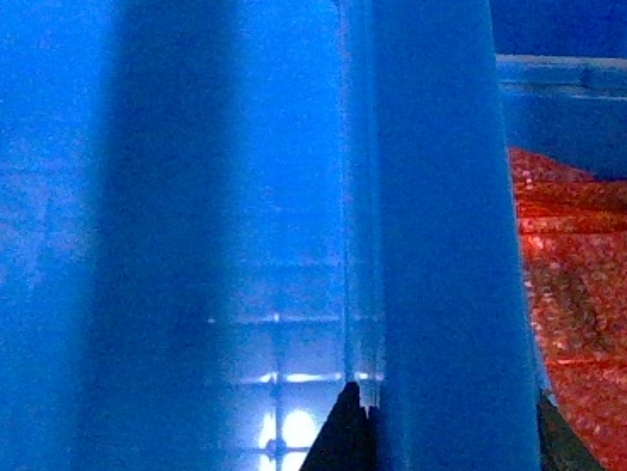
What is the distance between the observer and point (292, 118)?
0.255 m

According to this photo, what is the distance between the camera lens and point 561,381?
330mm

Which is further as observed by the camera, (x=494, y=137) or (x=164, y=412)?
(x=164, y=412)

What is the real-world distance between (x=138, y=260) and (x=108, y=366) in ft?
0.126

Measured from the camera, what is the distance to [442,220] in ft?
0.253

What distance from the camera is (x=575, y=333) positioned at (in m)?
0.352

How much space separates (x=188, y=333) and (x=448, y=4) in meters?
0.173

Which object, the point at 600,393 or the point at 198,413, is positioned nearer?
the point at 198,413

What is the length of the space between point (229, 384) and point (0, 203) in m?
0.106

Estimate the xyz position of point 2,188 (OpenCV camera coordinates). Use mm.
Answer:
(-110, -17, 256)

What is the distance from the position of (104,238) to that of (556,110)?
1.066 feet

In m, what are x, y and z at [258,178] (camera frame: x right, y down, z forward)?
(-0.019, -0.021, 0.251)

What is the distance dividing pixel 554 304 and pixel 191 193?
8.65 inches

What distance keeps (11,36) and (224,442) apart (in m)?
0.181

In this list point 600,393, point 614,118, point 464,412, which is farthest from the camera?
point 614,118

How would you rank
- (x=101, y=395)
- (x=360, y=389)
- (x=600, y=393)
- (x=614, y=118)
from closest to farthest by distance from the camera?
1. (x=360, y=389)
2. (x=101, y=395)
3. (x=600, y=393)
4. (x=614, y=118)

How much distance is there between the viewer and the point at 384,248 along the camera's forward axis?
0.250 ft

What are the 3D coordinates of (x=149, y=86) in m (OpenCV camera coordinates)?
(-0.062, -0.057, 0.268)

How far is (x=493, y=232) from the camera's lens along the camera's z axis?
7.6 cm

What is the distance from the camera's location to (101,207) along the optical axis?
0.822 feet

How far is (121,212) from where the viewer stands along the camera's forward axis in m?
0.250

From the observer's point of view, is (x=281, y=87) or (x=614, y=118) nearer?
(x=281, y=87)

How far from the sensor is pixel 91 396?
223 mm
